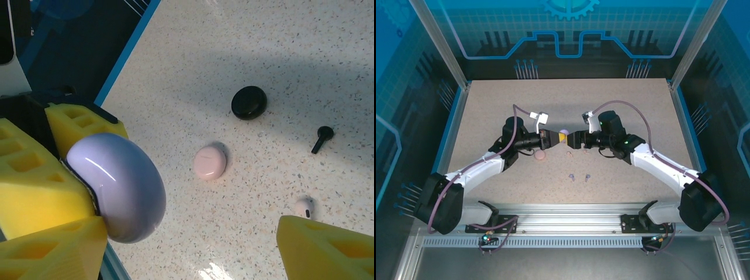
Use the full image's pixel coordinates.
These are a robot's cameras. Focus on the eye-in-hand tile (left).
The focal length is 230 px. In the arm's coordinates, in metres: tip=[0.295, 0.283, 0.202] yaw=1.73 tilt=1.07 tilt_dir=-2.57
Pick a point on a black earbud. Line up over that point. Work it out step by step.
Black earbud: pixel (321, 138)
Going straight down, the gripper lands at: (302, 245)
Error right in the image ≈ 0.045 m
Error up in the image ≈ 0.103 m
Image right, in the arm's axes = (cos(yaw), sin(yaw)) = (cos(1.73), sin(1.73)) = (-0.159, 0.987)
Image up, in the arm's axes = (-sin(yaw), cos(yaw)) = (-0.987, -0.159)
Move = error right × image right + error up × image up = 0.045 × (-0.159, 0.987) + 0.103 × (-0.987, -0.159) = (-0.109, 0.028) m
Goal = tip + move = (0.295, 0.283) + (-0.109, 0.028) = (0.186, 0.311) m
Distance to move = √((-0.109)² + 0.028²) = 0.113 m
Lined up before moving (within 0.02 m)? 0.113 ≥ 0.02, so no
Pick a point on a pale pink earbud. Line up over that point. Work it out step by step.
Pale pink earbud: pixel (304, 206)
Going straight down, the gripper lands at: (302, 245)
Error right in the image ≈ 0.012 m
Error up in the image ≈ 0.037 m
Image right, in the arm's axes = (cos(yaw), sin(yaw)) = (cos(1.73), sin(1.73)) = (-0.159, 0.987)
Image up, in the arm's axes = (-sin(yaw), cos(yaw)) = (-0.987, -0.159)
Move = error right × image right + error up × image up = 0.012 × (-0.159, 0.987) + 0.037 × (-0.987, -0.159) = (-0.038, 0.006) m
Goal = tip + move = (0.295, 0.283) + (-0.038, 0.006) = (0.257, 0.289) m
Distance to move = √((-0.038)² + 0.006²) = 0.038 m
Lined up before moving (within 0.02 m)? 0.038 ≥ 0.02, so no
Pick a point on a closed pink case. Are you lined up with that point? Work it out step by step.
Closed pink case: pixel (210, 162)
Going straight down, the gripper lands at: (302, 245)
Error right in the image ≈ -0.089 m
Error up in the image ≈ 0.106 m
Image right, in the arm's axes = (cos(yaw), sin(yaw)) = (cos(1.73), sin(1.73)) = (-0.159, 0.987)
Image up, in the arm's axes = (-sin(yaw), cos(yaw)) = (-0.987, -0.159)
Move = error right × image right + error up × image up = -0.089 × (-0.159, 0.987) + 0.106 × (-0.987, -0.159) = (-0.090, -0.105) m
Goal = tip + move = (0.295, 0.283) + (-0.090, -0.105) = (0.205, 0.178) m
Distance to move = √((-0.090)² + (-0.105)²) = 0.138 m
Lined up (within 0.02 m)? 0.138 ≥ 0.02, so no
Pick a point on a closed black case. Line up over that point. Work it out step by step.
Closed black case: pixel (249, 102)
Going straight down, the gripper lands at: (302, 245)
Error right in the image ≈ -0.024 m
Error up in the image ≈ 0.175 m
Image right, in the arm's axes = (cos(yaw), sin(yaw)) = (cos(1.73), sin(1.73)) = (-0.159, 0.987)
Image up, in the arm's axes = (-sin(yaw), cos(yaw)) = (-0.987, -0.159)
Move = error right × image right + error up × image up = -0.024 × (-0.159, 0.987) + 0.175 × (-0.987, -0.159) = (-0.169, -0.052) m
Goal = tip + move = (0.295, 0.283) + (-0.169, -0.052) = (0.126, 0.231) m
Distance to move = √((-0.169)² + (-0.052)²) = 0.177 m
Lined up before moving (within 0.02 m)? 0.177 ≥ 0.02, so no
